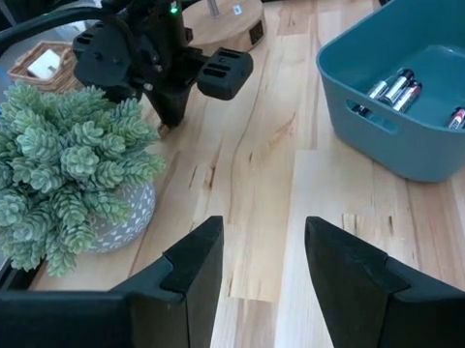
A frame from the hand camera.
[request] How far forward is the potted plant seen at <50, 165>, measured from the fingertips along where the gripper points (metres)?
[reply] 0.086 m
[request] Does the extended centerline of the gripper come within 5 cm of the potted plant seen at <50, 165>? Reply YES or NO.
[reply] NO
